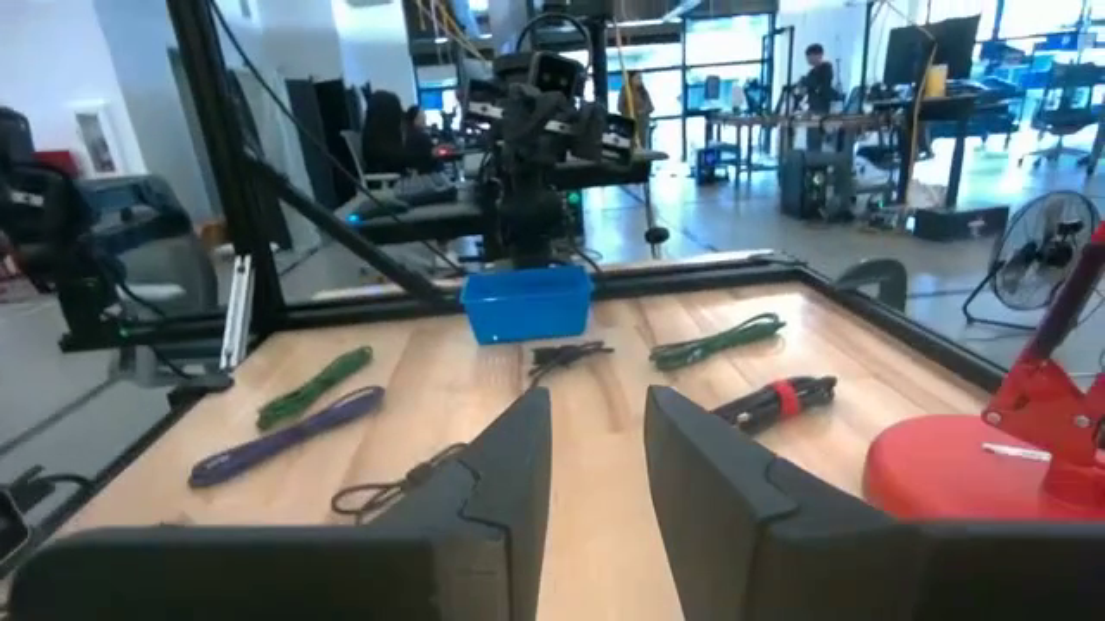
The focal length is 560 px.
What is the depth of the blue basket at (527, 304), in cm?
63.2
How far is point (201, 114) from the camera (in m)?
0.661
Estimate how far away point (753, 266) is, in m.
0.821
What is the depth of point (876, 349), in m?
0.557
